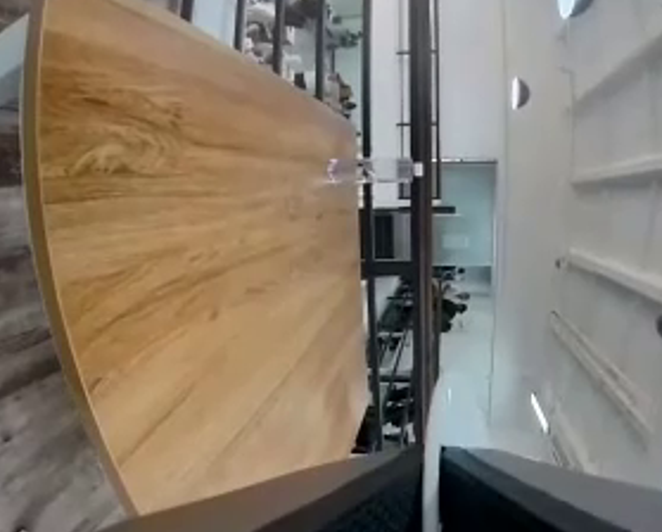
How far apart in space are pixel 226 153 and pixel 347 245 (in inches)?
22.07

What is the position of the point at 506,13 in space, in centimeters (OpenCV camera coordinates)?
(225.4, -365.7, 402.8)

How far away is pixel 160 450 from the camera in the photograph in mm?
330

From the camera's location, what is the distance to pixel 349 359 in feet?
3.244

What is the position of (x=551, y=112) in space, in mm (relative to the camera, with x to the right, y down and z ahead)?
(2957, -2213, 4118)

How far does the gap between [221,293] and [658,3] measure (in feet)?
12.604

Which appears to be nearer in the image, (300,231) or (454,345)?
(300,231)

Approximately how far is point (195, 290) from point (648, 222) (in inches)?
155.28

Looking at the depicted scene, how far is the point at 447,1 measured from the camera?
435.9 centimetres

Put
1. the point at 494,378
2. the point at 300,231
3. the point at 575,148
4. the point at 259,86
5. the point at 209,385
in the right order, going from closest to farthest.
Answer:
the point at 209,385
the point at 259,86
the point at 300,231
the point at 575,148
the point at 494,378

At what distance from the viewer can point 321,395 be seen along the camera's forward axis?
2.490 feet

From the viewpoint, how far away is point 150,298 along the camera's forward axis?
1.108 feet

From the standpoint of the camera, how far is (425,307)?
3.784ft

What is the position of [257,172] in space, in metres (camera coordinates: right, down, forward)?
(-0.107, -0.132, 0.519)

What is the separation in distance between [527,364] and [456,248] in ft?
7.382

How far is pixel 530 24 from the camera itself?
3904 millimetres

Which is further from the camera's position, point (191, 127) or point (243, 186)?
point (243, 186)

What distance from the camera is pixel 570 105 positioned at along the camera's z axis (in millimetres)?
3988

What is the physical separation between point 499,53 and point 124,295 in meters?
5.672

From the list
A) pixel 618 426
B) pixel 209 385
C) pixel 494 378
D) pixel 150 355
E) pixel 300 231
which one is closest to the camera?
pixel 150 355

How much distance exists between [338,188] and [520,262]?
472.8 centimetres

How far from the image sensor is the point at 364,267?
3.956ft
